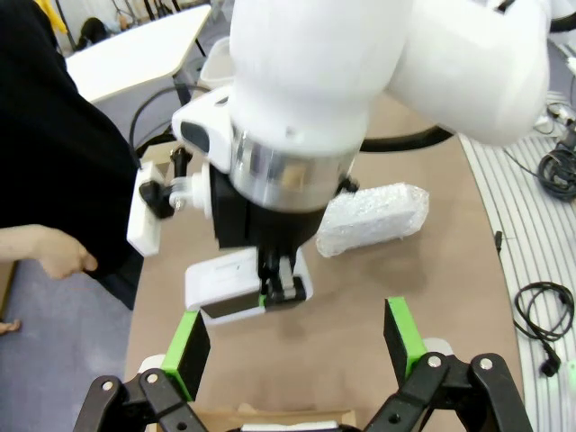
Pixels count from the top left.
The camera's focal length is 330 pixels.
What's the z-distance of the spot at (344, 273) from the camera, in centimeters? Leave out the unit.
47.7

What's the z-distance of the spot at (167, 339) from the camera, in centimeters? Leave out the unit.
45.8

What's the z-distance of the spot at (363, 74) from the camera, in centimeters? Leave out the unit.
13.8

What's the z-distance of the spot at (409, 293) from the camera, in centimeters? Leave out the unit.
44.3

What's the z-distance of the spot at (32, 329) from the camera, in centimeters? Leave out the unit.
150.4

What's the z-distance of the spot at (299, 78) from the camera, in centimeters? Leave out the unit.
13.7

